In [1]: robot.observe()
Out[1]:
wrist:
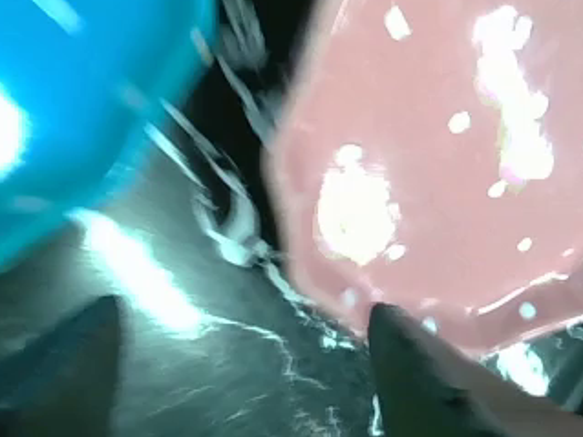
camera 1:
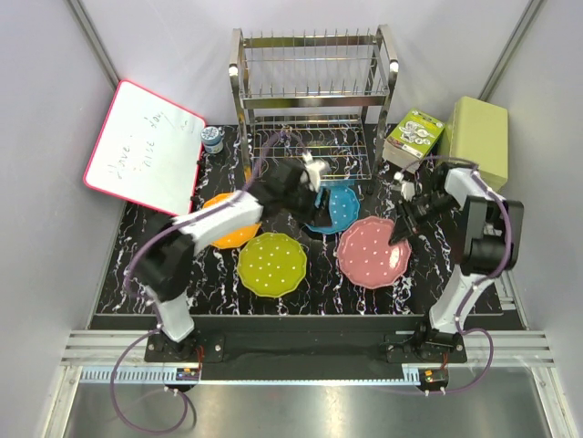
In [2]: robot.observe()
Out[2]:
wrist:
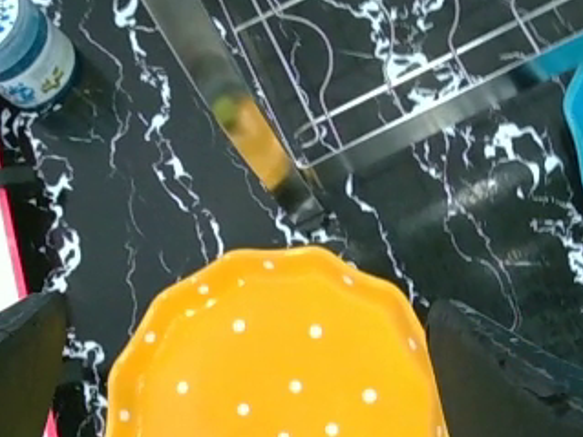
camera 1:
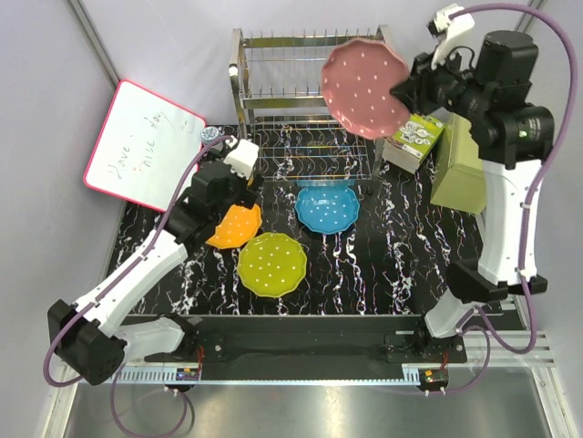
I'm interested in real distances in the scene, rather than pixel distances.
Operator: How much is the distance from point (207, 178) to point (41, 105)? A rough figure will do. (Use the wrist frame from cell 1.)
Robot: about 6 cm
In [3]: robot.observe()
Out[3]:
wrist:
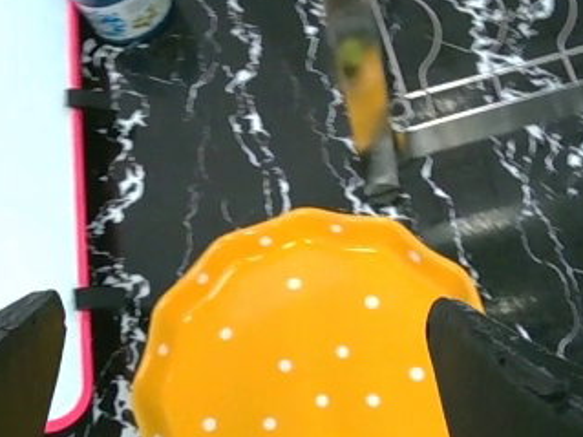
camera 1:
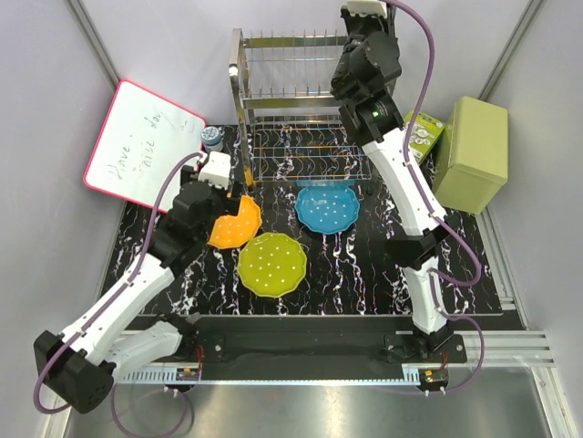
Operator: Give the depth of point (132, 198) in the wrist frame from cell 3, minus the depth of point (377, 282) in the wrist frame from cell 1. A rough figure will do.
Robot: 21 cm
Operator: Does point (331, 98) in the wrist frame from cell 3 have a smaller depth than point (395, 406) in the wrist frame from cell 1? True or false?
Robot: false
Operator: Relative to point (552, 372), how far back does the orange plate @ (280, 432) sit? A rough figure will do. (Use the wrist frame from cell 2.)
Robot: about 28 cm
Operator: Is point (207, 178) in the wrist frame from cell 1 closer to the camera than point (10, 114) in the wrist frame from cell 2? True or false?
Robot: true
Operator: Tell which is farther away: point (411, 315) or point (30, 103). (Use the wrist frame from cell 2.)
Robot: point (30, 103)
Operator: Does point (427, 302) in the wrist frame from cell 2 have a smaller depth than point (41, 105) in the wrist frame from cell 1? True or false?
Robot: false
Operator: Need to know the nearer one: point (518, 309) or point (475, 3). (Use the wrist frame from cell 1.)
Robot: point (475, 3)
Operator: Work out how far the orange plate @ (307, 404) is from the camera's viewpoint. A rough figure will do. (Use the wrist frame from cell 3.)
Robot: about 38 cm
